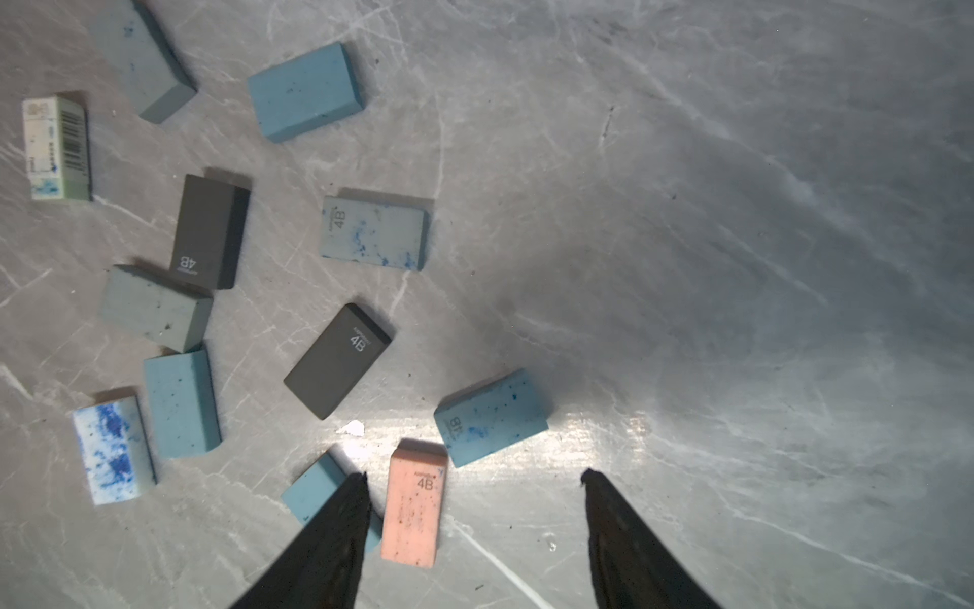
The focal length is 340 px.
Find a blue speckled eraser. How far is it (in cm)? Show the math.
Position in the image: (116, 460)
Opposite edges: (103, 403), (126, 499)
Size in pixels = sqrt((126 - 103)^2 + (499 - 403)^2) = 99 px
Actual size: about 4.4 cm
Depth = focal length * actual size / size in pixels = 340 * 4.4 / 99 = 15.1 cm
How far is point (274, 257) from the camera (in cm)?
16.0
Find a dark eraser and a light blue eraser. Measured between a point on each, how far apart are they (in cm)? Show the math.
Dark eraser: at (353, 341), depth: about 14.9 cm
Light blue eraser: at (306, 92), depth: about 14.5 cm
Gap in the image plane: about 10.1 cm
Depth gap = 14.9 - 14.5 = 0.4 cm
Total distance = sqrt(gap in the image plane^2 + depth gap^2) = sqrt(10.1^2 + 0.4^2) = 10.1 cm
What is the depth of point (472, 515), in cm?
15.9
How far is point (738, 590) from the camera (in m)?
0.15
